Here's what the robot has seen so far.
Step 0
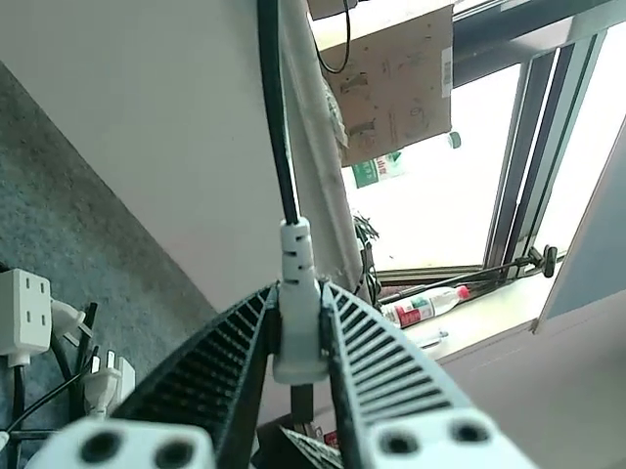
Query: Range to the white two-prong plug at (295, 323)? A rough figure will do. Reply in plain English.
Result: Depth: 12cm.
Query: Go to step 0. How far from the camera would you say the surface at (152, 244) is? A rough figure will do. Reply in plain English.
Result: That's 58cm.
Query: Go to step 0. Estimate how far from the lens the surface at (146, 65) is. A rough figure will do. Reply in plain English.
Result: 42cm from the camera.
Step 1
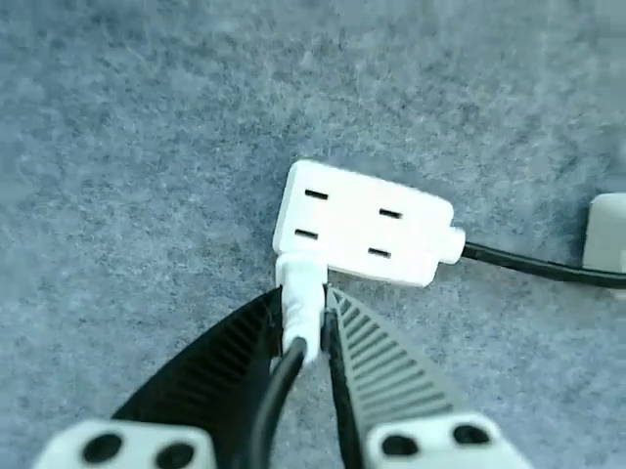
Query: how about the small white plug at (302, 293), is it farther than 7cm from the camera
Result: Yes
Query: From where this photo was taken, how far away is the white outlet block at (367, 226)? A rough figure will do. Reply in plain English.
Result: Estimated at 14cm.
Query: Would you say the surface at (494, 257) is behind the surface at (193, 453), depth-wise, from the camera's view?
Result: Yes
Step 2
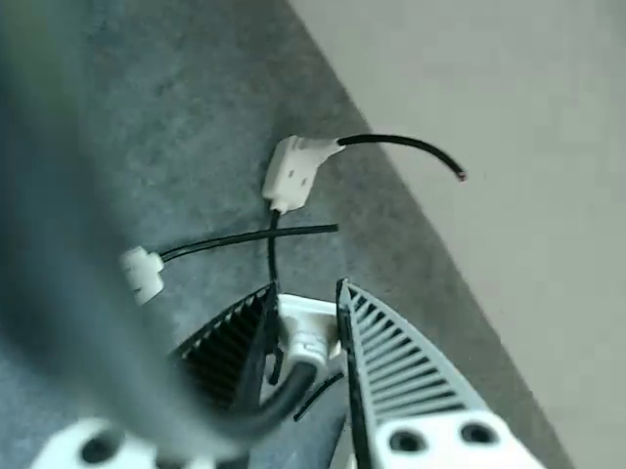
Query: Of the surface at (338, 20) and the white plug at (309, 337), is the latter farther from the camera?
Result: No
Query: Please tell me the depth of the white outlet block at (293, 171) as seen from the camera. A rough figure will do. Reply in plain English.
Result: It's roughly 32cm from the lens.
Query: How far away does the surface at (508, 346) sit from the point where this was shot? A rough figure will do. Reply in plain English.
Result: Estimated at 51cm.
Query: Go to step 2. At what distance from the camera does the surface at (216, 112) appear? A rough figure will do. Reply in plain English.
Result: Maybe 31cm.
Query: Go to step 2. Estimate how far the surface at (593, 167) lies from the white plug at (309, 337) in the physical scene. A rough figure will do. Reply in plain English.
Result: They're about 32cm apart.
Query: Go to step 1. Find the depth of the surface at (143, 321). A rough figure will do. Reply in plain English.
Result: Approximately 16cm.
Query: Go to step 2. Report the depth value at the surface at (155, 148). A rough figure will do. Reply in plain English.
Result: Roughly 28cm.
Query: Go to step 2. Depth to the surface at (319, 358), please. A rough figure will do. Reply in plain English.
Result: It's about 11cm away.
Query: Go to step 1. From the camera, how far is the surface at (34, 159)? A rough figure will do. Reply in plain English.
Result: 14cm or so.
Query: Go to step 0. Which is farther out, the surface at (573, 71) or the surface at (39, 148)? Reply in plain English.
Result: I'd go with the surface at (573, 71).
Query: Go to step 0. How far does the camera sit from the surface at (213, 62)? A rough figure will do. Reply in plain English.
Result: 44cm.
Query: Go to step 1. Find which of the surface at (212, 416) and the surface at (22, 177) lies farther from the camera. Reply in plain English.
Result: The surface at (22, 177) is more distant.
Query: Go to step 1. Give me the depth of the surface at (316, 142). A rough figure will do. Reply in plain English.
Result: Close to 14cm.
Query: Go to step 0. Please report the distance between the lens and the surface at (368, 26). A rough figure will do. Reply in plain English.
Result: It's roughly 46cm from the lens.
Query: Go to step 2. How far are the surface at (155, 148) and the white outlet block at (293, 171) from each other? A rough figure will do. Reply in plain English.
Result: They're about 10cm apart.
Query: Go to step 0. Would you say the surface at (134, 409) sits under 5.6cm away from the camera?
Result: No
